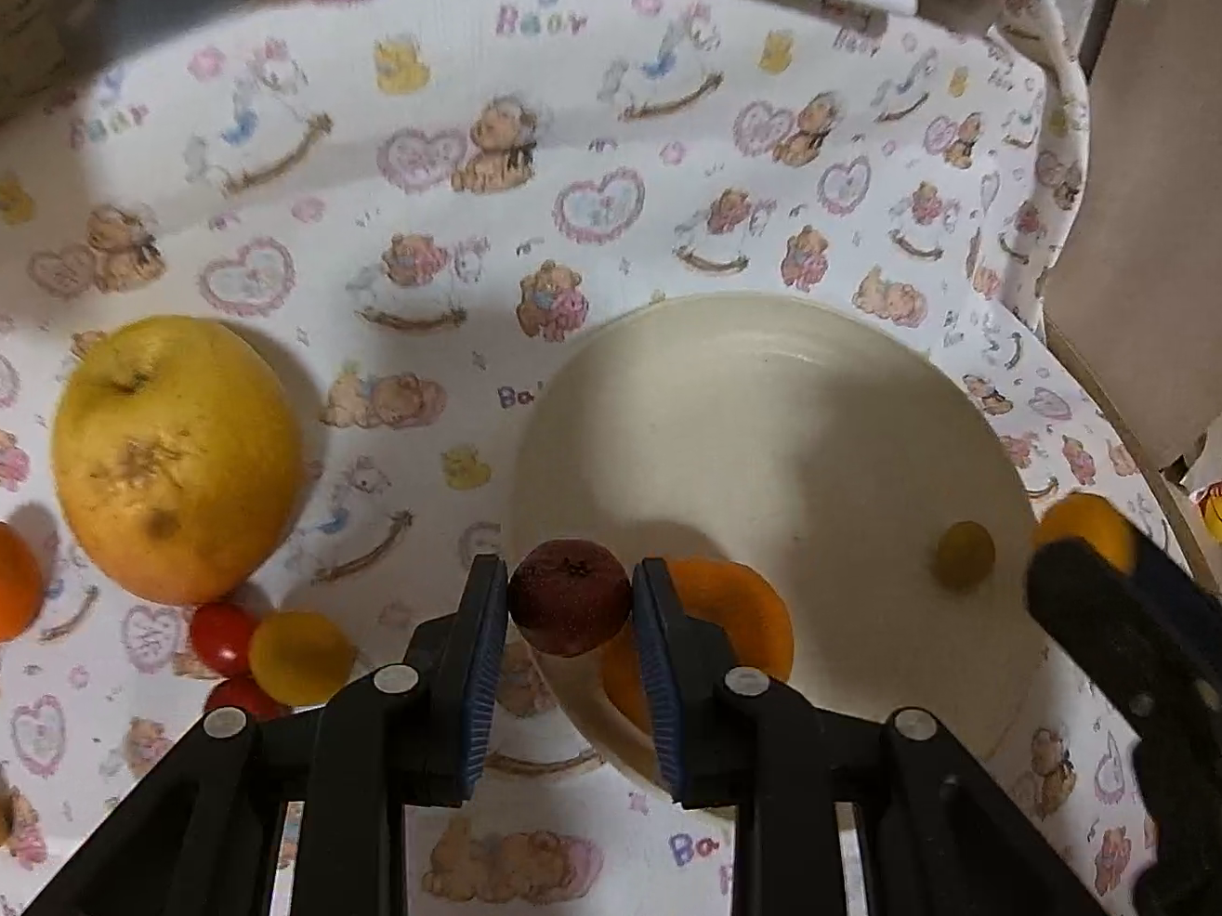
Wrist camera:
Question: To swap the dark reddish-brown fruit at pixel x=568, y=591 and the small red fruit at pixel x=222, y=628, which way should someone at the camera slide the small red fruit at pixel x=222, y=628, left or right?
a) left b) right
Answer: b

Question: Measuring x from the photo's centre, increasing to the left, is the small yellow fruit at pixel x=299, y=658's horizontal error positive or negative?
a) positive b) negative
Answer: a

Question: If a hook dragged the small yellow fruit at pixel x=299, y=658 horizontally until it lined up with the picture's centre, would it move left or right?
a) right b) left
Answer: a

Question: A speaker who always confuses left and right asks for 'the left one' of the small red fruit at pixel x=222, y=628 and the dark reddish-brown fruit at pixel x=568, y=591 in this picture. Which do they actually want, the small red fruit at pixel x=222, y=628 or the dark reddish-brown fruit at pixel x=568, y=591?
a) the small red fruit b) the dark reddish-brown fruit
Answer: b

